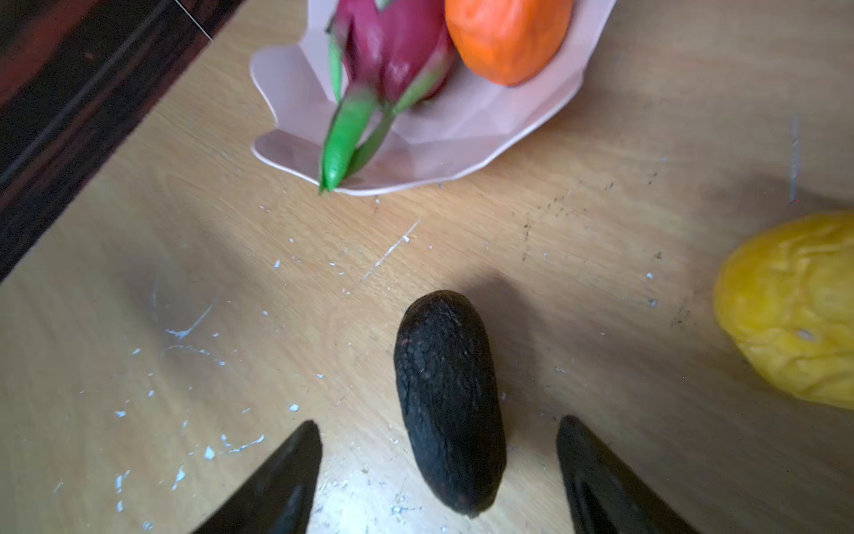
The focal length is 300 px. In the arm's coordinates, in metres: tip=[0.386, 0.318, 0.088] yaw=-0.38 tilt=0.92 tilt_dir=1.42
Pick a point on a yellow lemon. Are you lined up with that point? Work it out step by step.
Yellow lemon: pixel (775, 295)
Where the gripper would land if lowered vertically: (454, 429)
Offset right in the image ≈ 0.123 m
Offset up in the image ≈ 0.044 m
Image right, in the arm's axes = (cos(yaw), sin(yaw)) = (cos(-0.38), sin(-0.38)) = (0.929, -0.371)
Image up, in the arm's axes = (-sin(yaw), cos(yaw)) = (0.371, 0.929)
Move = offset right × image right + offset up × image up = 0.123 × (0.929, -0.371) + 0.044 × (0.371, 0.929) = (0.131, -0.005) m
Target = tip + move = (0.386, 0.318) + (0.131, -0.005) = (0.517, 0.313) m
Distance to move = √(0.131² + (-0.005)²) = 0.131 m
Lined up (within 0.02 m)? 0.131 ≥ 0.02, so no
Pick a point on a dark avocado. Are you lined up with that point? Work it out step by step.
Dark avocado: pixel (443, 358)
Where the gripper would land if lowered vertically: (454, 429)
Offset right in the image ≈ -0.003 m
Offset up in the image ≈ 0.027 m
Image right, in the arm's axes = (cos(yaw), sin(yaw)) = (cos(-0.38), sin(-0.38)) = (0.929, -0.371)
Image up, in the arm's axes = (-sin(yaw), cos(yaw)) = (0.371, 0.929)
Move = offset right × image right + offset up × image up = -0.003 × (0.929, -0.371) + 0.027 × (0.371, 0.929) = (0.007, 0.026) m
Target = tip + move = (0.386, 0.318) + (0.007, 0.026) = (0.393, 0.344) m
Distance to move = √(0.007² + 0.026²) = 0.027 m
Lined up (within 0.02 m)? 0.027 ≥ 0.02, so no
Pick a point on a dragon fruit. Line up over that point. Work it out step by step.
Dragon fruit: pixel (389, 38)
Where the gripper would land if lowered vertically: (454, 429)
Offset right in the image ≈ -0.026 m
Offset up in the image ≈ 0.194 m
Image right, in the arm's axes = (cos(yaw), sin(yaw)) = (cos(-0.38), sin(-0.38)) = (0.929, -0.371)
Image up, in the arm's axes = (-sin(yaw), cos(yaw)) = (0.371, 0.929)
Move = offset right × image right + offset up × image up = -0.026 × (0.929, -0.371) + 0.194 × (0.371, 0.929) = (0.048, 0.190) m
Target = tip + move = (0.386, 0.318) + (0.048, 0.190) = (0.434, 0.508) m
Distance to move = √(0.048² + 0.190²) = 0.196 m
Lined up already (within 0.02 m)? 0.196 ≥ 0.02, so no
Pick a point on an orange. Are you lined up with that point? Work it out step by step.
Orange: pixel (508, 36)
Where the gripper would land if lowered vertically: (454, 429)
Offset right in the image ≈ 0.041 m
Offset up in the image ≈ 0.176 m
Image right, in the arm's axes = (cos(yaw), sin(yaw)) = (cos(-0.38), sin(-0.38)) = (0.929, -0.371)
Image up, in the arm's axes = (-sin(yaw), cos(yaw)) = (0.371, 0.929)
Move = offset right × image right + offset up × image up = 0.041 × (0.929, -0.371) + 0.176 × (0.371, 0.929) = (0.103, 0.148) m
Target = tip + move = (0.386, 0.318) + (0.103, 0.148) = (0.489, 0.466) m
Distance to move = √(0.103² + 0.148²) = 0.180 m
Lined up (within 0.02 m)? 0.180 ≥ 0.02, so no
